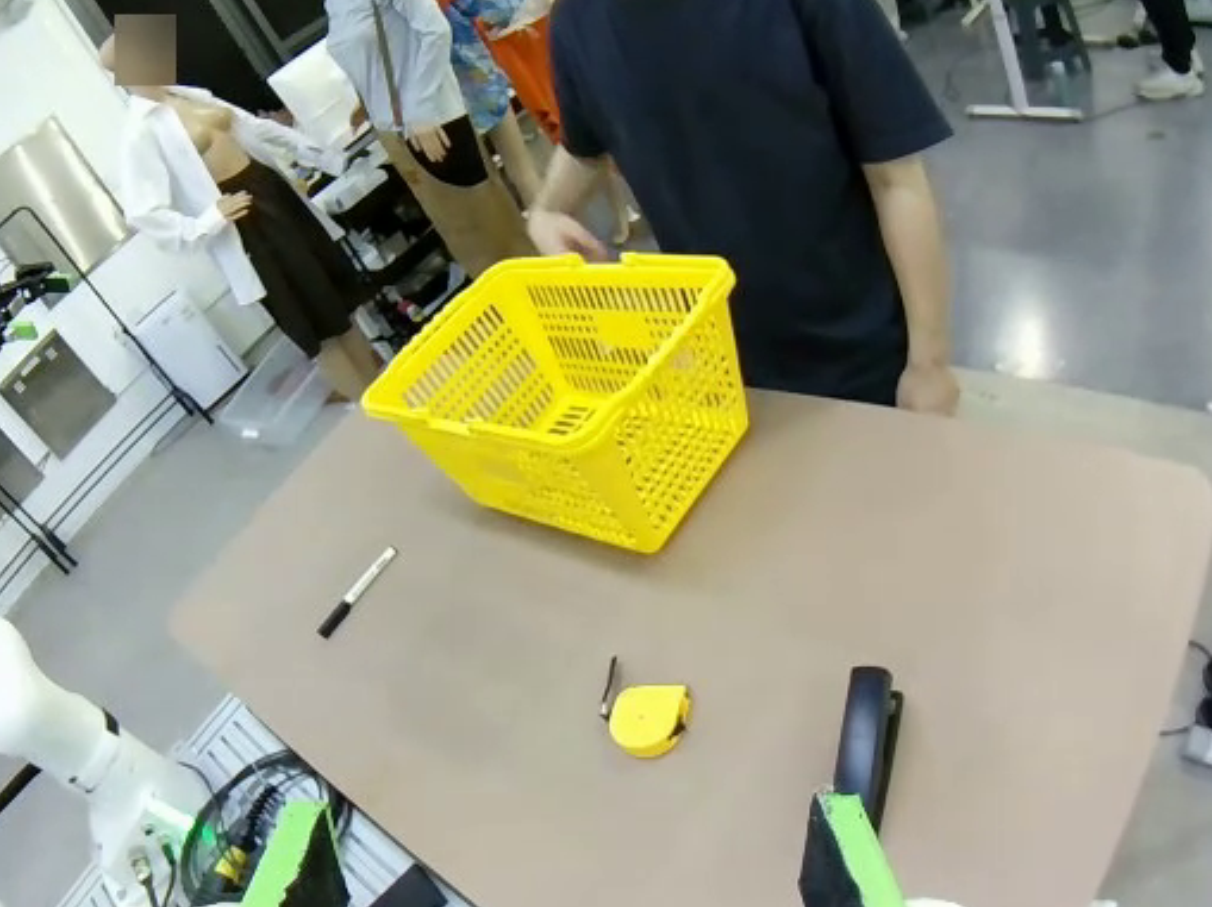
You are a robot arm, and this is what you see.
Estimate the camera's range to the white-barrelled black marker. Roughly is fine.
Approximately 39 in.
I'm wondering whether the tape measure seen at [651, 715] is less wide than 4.3 in.
Yes.
Estimate the distance between the camera and the basket. Roughly is fine.
Approximately 41 in.
Where along the depth axis is the tape measure seen at [651, 715], counting from the camera? Roughly is fine.
Approximately 26 in.
